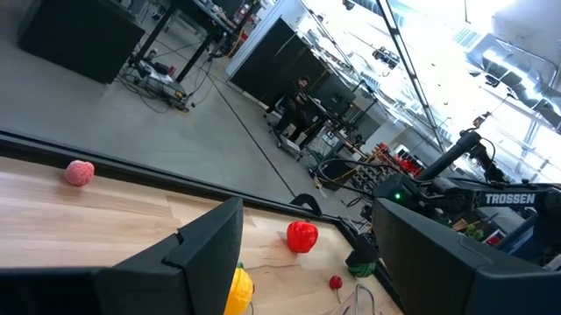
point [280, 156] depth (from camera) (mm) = 4061
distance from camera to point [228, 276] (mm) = 87
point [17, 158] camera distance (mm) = 270
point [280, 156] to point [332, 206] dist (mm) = 1000
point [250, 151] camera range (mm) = 3488
